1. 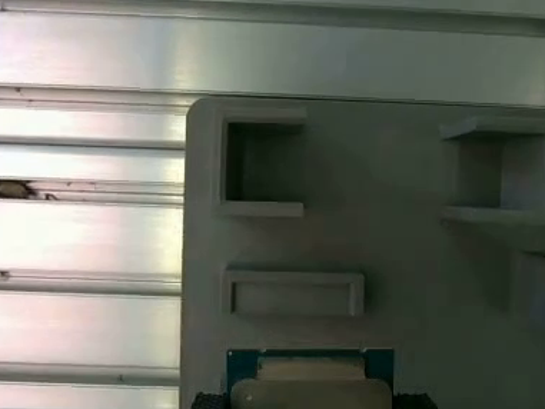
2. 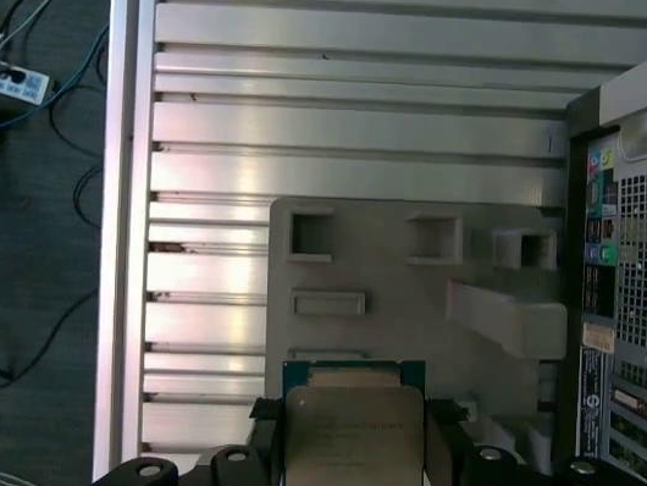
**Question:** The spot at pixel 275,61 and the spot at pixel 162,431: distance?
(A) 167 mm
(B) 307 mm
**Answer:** (B)

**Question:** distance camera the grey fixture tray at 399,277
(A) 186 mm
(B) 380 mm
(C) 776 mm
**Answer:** (B)

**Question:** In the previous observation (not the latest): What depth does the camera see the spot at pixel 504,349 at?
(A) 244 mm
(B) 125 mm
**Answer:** (A)

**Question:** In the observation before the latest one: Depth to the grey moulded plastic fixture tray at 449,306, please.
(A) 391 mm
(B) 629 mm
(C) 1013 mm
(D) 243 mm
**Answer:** (D)

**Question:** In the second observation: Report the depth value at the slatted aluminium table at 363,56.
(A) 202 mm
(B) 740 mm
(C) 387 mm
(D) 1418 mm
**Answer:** (C)

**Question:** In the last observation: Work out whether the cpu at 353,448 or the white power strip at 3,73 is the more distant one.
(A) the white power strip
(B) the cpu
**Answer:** (A)

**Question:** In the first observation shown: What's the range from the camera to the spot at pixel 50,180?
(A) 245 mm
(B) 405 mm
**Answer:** (A)

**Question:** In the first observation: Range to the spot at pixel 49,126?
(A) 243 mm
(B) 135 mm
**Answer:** (A)

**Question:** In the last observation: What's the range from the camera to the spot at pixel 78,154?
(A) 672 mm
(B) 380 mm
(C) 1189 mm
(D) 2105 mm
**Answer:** (C)

